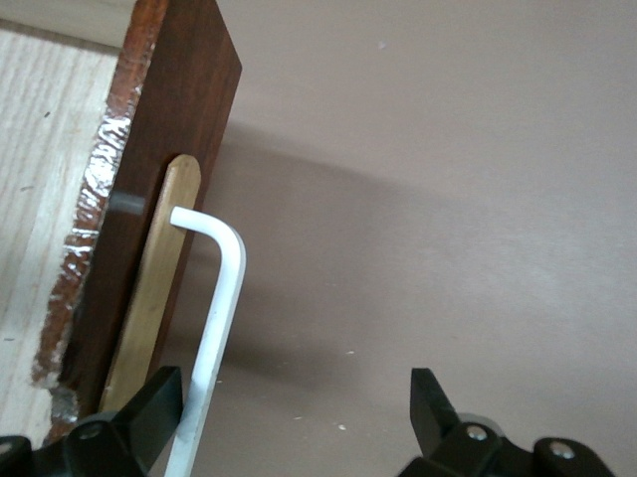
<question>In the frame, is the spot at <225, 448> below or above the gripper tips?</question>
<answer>below</answer>
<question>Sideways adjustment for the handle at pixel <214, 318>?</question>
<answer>left 1.1 inches</answer>
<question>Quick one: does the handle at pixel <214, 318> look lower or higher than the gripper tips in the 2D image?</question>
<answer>higher</answer>
